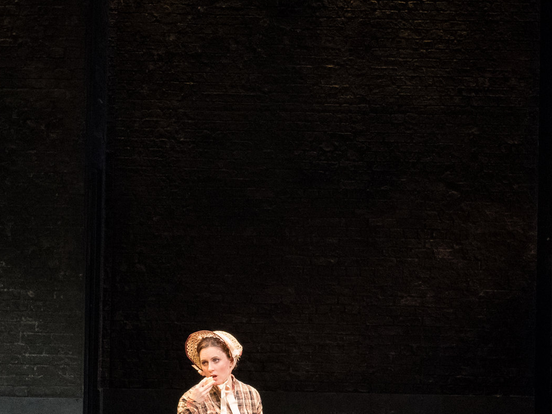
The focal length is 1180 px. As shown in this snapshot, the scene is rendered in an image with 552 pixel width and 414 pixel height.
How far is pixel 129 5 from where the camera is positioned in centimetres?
934

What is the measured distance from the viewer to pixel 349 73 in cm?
928

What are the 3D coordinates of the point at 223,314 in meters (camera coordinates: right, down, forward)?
(-0.41, 0.85, 9.25)

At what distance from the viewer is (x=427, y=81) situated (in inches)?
364

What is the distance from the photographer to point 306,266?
9.24m

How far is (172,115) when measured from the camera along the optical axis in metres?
9.29

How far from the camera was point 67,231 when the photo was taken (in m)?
8.36

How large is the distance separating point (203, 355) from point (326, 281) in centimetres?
412

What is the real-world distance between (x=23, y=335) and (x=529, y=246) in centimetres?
390

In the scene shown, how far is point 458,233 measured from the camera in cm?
919

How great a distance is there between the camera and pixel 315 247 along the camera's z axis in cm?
924

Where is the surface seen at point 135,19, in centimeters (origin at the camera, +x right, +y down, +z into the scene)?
(-111, -149, 934)

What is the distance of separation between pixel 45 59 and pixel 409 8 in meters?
2.88

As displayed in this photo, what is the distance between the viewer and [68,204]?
8.37 m

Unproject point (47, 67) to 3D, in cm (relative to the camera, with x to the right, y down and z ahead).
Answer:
(-163, -100, 844)
